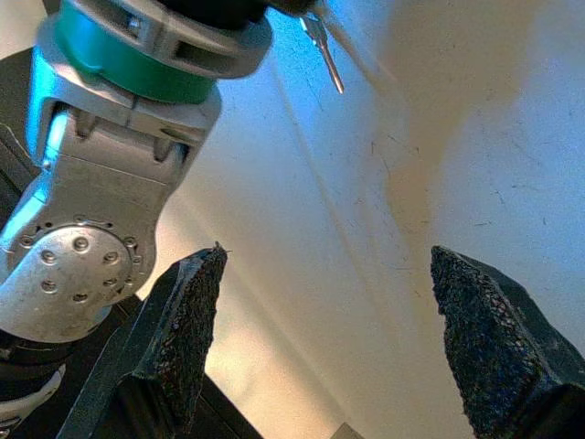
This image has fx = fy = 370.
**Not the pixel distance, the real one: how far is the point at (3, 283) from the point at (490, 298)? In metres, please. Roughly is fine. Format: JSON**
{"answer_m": 0.17}

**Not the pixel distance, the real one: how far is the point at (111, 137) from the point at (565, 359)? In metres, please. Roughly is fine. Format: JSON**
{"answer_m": 0.13}

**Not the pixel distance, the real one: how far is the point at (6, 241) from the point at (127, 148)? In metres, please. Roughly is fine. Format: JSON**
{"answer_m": 0.06}

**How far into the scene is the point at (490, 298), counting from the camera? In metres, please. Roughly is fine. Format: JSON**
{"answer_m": 0.08}

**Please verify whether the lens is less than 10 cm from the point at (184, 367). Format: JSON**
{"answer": true}

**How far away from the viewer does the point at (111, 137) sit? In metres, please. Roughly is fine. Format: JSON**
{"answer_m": 0.12}

